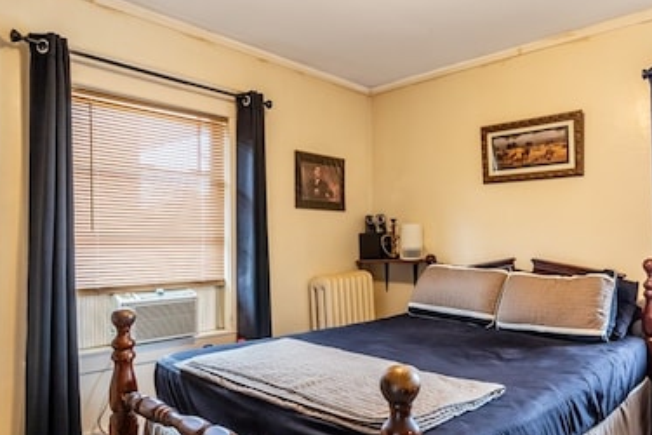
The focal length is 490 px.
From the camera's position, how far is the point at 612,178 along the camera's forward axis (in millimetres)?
2767

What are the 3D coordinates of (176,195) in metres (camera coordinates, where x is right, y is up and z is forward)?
(-0.89, 0.12, 3.17)

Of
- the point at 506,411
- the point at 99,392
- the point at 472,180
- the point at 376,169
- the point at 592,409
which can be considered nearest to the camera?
the point at 506,411

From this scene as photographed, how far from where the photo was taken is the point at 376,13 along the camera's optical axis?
2875 mm

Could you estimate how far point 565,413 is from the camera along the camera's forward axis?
1582 millimetres

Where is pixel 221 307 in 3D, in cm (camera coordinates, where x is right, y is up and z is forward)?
(-66, -60, 332)

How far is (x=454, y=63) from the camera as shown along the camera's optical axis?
3.61 m

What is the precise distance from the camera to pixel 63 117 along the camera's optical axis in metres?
2.59

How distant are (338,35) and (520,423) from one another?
260cm

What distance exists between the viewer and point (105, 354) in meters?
2.81

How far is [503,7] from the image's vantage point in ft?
8.96

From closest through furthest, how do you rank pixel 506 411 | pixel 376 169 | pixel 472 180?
pixel 506 411 → pixel 472 180 → pixel 376 169

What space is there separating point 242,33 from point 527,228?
226 cm

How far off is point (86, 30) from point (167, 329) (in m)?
1.67

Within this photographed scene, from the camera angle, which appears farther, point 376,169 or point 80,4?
point 376,169

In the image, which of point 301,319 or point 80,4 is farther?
point 301,319

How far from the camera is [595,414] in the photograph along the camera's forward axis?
1744mm

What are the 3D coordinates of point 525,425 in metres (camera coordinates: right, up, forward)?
(0.62, -0.64, 1.40)

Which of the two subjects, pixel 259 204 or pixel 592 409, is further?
pixel 259 204

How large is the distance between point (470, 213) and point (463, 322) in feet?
3.15

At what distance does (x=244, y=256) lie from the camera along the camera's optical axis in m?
3.26

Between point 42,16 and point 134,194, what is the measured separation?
37.7 inches

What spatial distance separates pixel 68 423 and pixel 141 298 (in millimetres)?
716
